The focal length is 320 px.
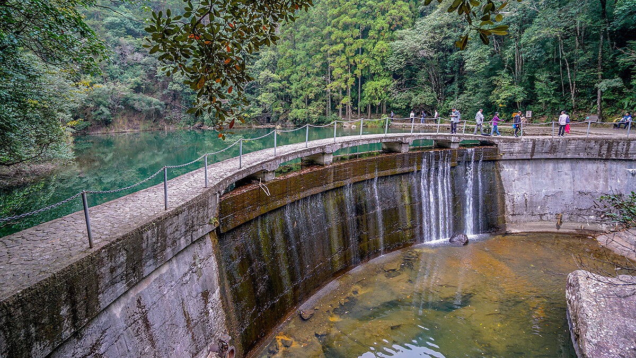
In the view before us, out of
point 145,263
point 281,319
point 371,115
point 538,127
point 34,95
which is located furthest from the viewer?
point 371,115

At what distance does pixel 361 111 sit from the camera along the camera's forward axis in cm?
4059

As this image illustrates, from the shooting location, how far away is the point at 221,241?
24.2ft

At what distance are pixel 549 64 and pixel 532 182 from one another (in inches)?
547

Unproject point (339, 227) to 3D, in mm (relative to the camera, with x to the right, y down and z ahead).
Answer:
(746, 1655, 11000)

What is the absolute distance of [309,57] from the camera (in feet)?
133

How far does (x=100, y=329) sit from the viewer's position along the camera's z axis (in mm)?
4594

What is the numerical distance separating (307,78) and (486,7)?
38483 mm

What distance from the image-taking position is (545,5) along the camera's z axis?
2198cm

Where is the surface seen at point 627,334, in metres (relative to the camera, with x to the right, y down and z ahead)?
(6.54, 3.30, 6.86)

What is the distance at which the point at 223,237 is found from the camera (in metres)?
7.45

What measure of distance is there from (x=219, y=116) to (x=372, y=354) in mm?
6689

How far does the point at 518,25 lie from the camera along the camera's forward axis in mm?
24516

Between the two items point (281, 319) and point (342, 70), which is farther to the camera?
point (342, 70)

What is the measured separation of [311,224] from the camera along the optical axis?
33.3ft

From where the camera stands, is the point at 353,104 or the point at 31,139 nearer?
the point at 31,139

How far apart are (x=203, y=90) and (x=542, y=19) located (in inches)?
1021

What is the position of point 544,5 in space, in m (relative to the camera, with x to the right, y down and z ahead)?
(15.44, -11.87, 22.14)

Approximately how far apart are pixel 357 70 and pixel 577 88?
20712mm

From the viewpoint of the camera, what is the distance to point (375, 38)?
35.6m

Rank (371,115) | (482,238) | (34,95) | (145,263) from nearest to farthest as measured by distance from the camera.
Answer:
1. (145,263)
2. (34,95)
3. (482,238)
4. (371,115)

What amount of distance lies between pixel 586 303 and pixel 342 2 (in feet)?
117

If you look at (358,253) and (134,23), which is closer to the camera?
(358,253)
